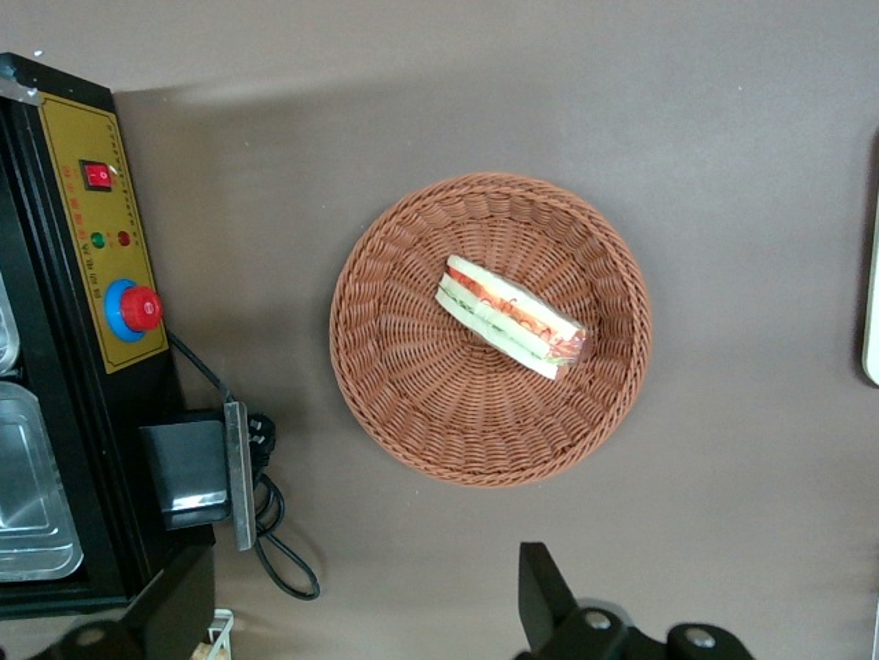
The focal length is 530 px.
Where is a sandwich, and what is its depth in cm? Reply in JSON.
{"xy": [508, 314], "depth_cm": 43.8}
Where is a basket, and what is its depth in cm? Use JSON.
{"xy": [397, 359], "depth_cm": 53.7}
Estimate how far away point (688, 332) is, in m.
0.530
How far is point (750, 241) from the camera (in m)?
0.508
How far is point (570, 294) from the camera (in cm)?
51.3
